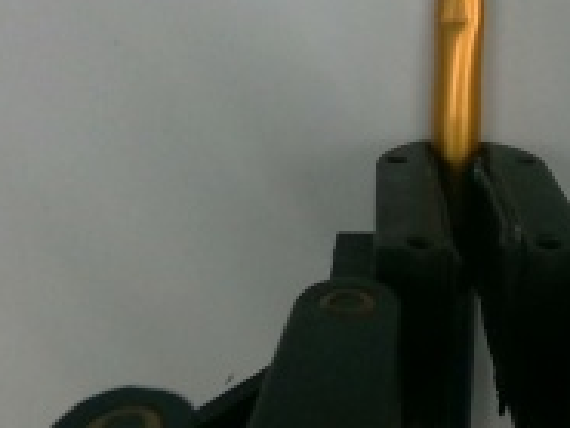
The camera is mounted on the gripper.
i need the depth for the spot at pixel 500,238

Approximately 7.1 centimetres

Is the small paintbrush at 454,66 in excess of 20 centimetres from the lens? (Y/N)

N

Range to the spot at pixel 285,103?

Approximately 10.5 centimetres

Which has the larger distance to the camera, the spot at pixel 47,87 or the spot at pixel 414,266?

The spot at pixel 47,87

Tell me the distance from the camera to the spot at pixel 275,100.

Approximately 10.5 centimetres

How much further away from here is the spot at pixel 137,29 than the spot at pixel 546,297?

Approximately 3.8 centimetres

